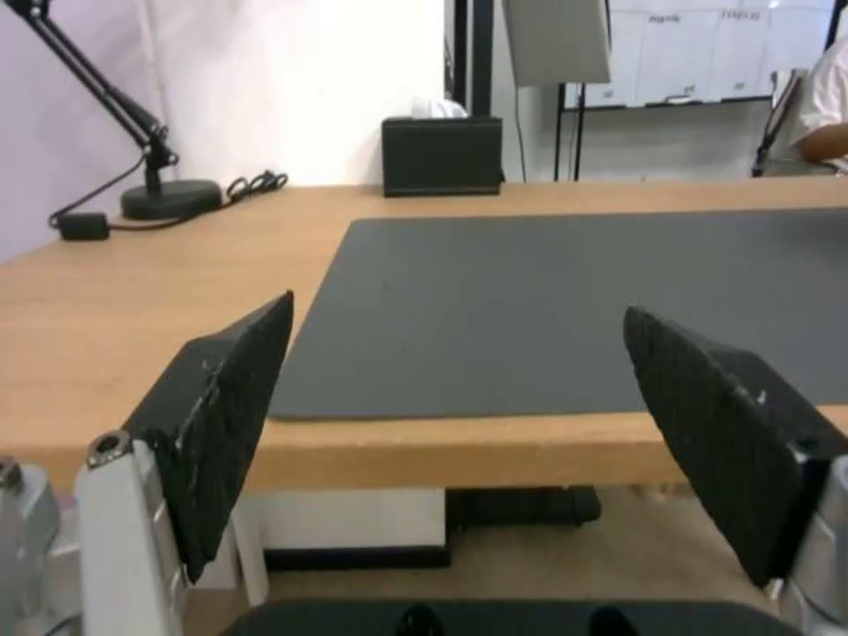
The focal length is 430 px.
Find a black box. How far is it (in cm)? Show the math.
Location: (434, 157)
Endpoints: (383, 157), (500, 156)
Size in the image = sqrt((500 - 383)^2 + (157 - 156)^2) = 117 px
Physical size ≈ 19.9 cm
Depth = focal length * physical size / size in the image = 430 * 19.9 / 117 = 73.1 cm
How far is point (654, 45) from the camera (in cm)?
266.4
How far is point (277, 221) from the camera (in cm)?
63.9
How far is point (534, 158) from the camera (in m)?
3.07
